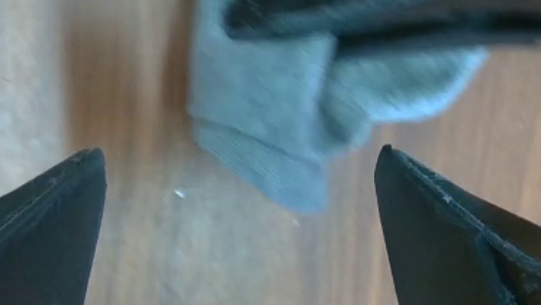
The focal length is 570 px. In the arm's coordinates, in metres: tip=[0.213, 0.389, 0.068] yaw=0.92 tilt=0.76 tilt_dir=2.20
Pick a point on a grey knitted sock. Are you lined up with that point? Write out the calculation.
Grey knitted sock: at (276, 106)
Where the gripper would land if lowered vertically: (233, 153)
Error right in the picture ≈ 0.012 m
Error up in the picture ≈ 0.013 m
Picture right, in the arm's axes = (cos(yaw), sin(yaw)) = (cos(0.92), sin(0.92)) = (0.606, 0.796)
Picture up, in the arm's axes = (-sin(yaw), cos(yaw)) = (-0.796, 0.606)
Move = error right × picture right + error up × picture up = 0.012 × (0.606, 0.796) + 0.013 × (-0.796, 0.606) = (-0.003, 0.017) m
New position = tip + move = (0.213, 0.389) + (-0.003, 0.017) = (0.210, 0.406) m
Distance to move = √((-0.003)² + 0.017²) = 0.017 m
Lined up (within 0.02 m)? 0.017 < 0.02, so yes
